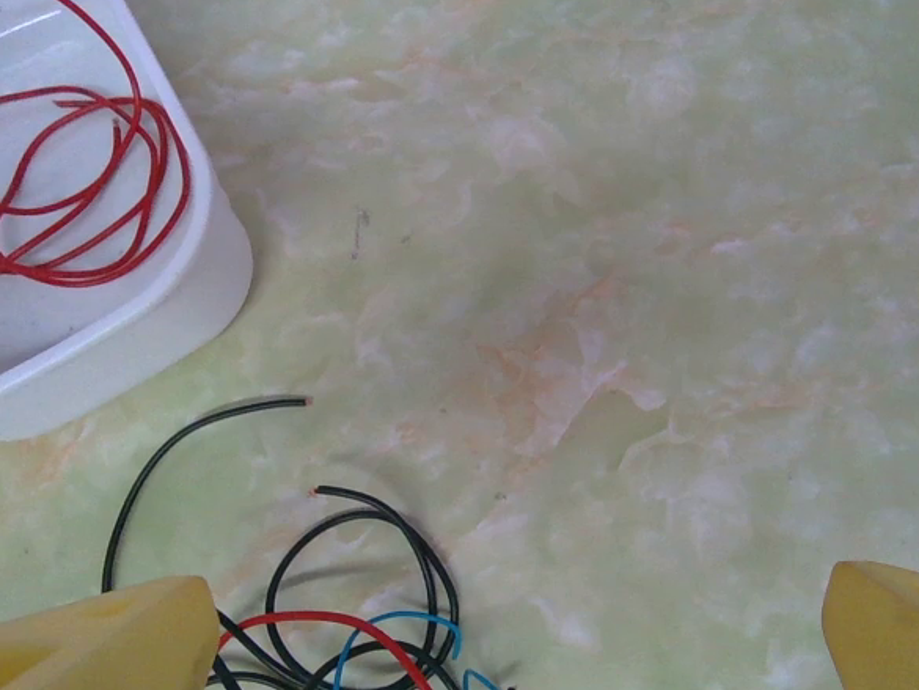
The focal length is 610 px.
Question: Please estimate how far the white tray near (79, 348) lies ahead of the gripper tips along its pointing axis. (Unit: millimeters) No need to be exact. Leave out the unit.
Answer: 115

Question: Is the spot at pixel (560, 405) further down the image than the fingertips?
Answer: no

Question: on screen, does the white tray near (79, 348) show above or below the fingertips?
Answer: above

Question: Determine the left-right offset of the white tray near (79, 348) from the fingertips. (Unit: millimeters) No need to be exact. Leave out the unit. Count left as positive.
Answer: +144

